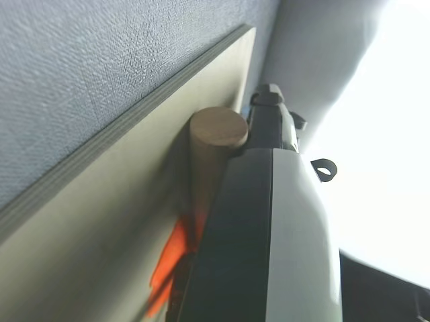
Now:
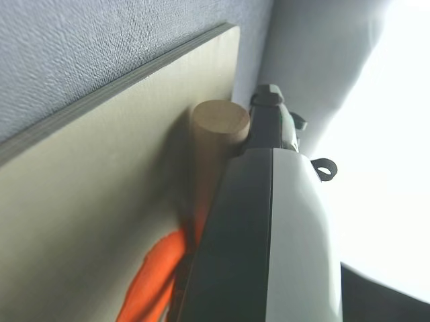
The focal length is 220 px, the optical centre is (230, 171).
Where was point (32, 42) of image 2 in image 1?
[139, 48]
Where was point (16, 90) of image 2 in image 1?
[127, 82]
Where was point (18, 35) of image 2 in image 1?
[133, 43]
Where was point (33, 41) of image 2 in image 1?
[139, 47]
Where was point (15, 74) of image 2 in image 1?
[128, 71]
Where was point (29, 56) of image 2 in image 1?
[136, 58]
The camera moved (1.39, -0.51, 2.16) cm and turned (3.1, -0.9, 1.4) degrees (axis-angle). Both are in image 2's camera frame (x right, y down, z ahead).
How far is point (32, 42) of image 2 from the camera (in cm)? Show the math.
Match in image 1: (139, 48)
Lens distortion: too large to triangulate
Depth ~ 4.3 cm
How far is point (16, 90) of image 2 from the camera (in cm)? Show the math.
Match in image 1: (127, 82)
Lens distortion: too large to triangulate
Depth ~ 4.3 cm
